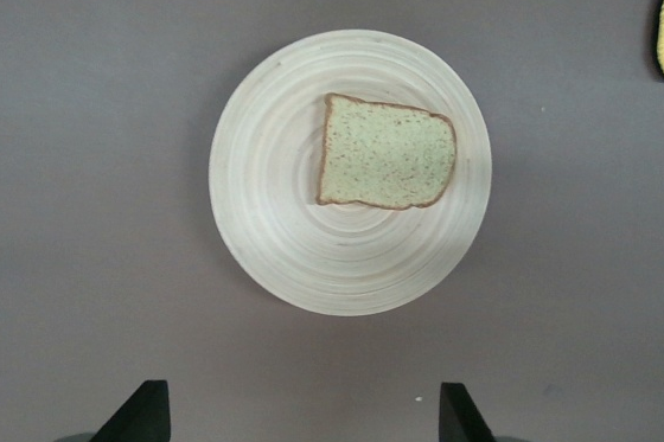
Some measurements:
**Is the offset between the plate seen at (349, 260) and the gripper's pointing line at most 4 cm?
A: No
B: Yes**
B

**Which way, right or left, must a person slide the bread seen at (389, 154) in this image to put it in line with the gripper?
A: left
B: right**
A

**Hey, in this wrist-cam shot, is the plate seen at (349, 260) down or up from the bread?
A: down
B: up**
A

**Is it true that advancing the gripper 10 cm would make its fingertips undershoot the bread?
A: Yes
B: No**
A

